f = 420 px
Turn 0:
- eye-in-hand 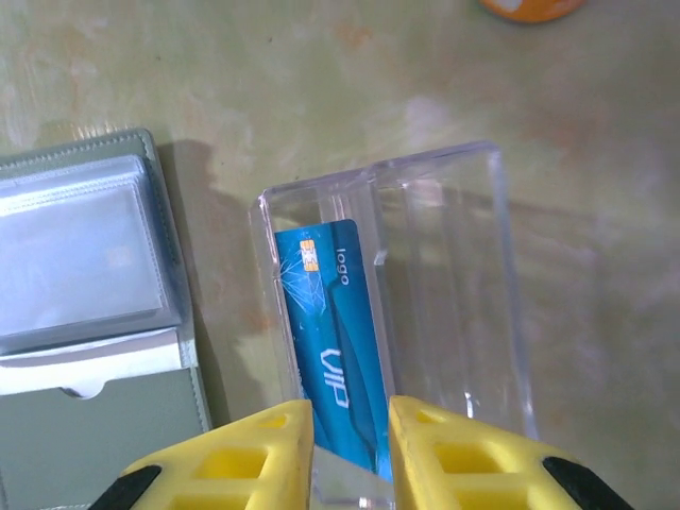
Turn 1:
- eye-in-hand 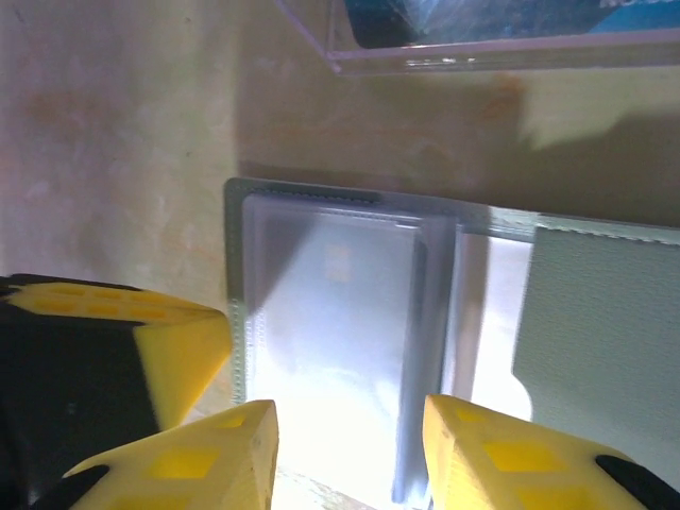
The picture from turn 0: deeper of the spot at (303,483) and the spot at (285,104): spot at (285,104)
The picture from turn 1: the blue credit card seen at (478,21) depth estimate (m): 0.09
